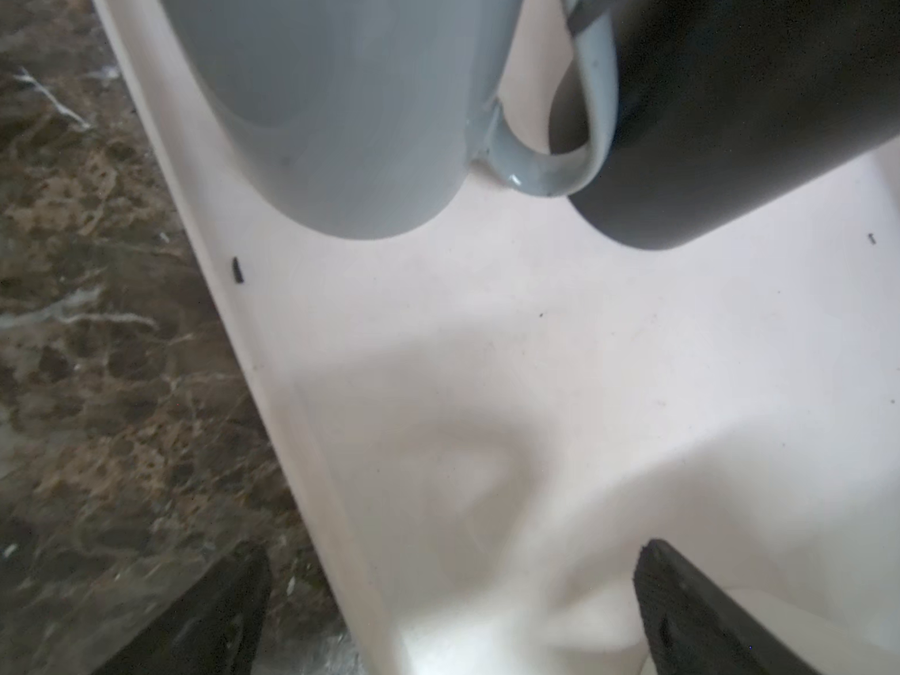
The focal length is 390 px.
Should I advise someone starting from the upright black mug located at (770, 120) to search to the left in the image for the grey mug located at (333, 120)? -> yes
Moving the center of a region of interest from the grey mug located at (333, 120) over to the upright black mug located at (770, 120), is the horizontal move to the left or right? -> right
